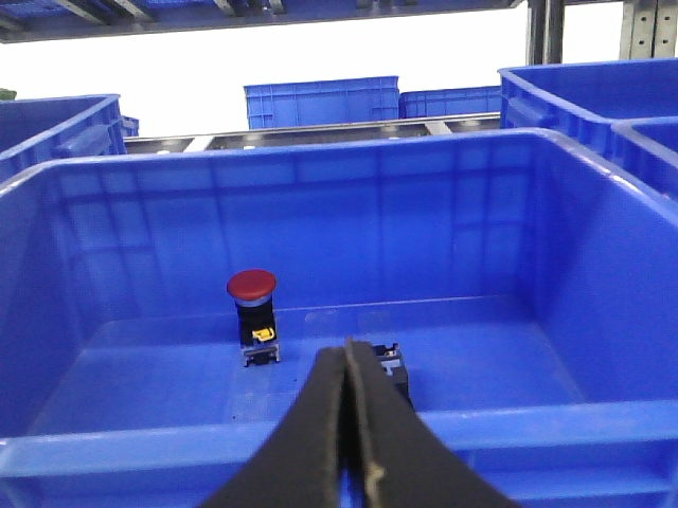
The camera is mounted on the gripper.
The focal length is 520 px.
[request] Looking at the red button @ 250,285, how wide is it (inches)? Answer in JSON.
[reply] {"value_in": 1.5}
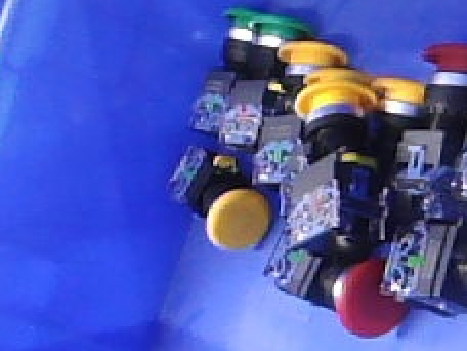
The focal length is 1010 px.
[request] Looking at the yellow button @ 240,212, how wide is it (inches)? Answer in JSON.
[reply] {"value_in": 1.4}
